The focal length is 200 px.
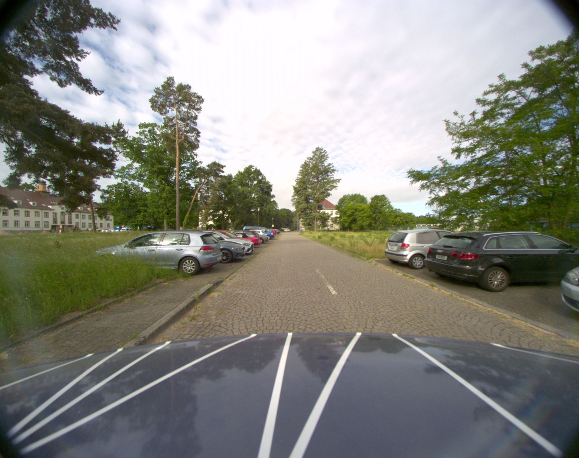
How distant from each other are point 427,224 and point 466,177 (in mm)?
3523

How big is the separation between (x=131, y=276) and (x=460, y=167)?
16.8 m

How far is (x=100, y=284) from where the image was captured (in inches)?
167

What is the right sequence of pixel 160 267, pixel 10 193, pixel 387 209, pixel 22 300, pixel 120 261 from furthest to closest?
pixel 387 209 > pixel 10 193 > pixel 160 267 > pixel 120 261 > pixel 22 300

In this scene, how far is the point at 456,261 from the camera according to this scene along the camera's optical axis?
5226 mm

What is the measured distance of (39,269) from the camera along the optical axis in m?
4.19

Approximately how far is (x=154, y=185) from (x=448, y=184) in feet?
176

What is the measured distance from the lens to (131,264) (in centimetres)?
520

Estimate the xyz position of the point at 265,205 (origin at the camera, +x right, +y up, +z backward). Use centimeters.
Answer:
(-964, 989, -7905)

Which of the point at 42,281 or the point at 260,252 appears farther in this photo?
the point at 260,252

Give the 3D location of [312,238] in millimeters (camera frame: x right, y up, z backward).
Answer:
(3605, -1157, -34096)

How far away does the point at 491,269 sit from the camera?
4.73 meters

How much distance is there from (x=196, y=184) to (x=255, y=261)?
4881cm

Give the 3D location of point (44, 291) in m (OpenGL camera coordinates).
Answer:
(-4.22, -1.03, -3.48)

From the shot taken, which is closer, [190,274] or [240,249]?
[190,274]

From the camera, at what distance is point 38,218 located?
77849mm

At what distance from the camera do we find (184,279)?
6.35 meters

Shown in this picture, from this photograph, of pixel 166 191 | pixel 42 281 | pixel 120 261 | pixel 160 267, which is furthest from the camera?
pixel 166 191

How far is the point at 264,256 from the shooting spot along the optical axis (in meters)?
12.6

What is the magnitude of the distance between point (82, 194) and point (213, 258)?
21.6ft

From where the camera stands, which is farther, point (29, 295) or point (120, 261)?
point (120, 261)

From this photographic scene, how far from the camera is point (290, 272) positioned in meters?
7.76

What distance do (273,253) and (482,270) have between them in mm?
10575
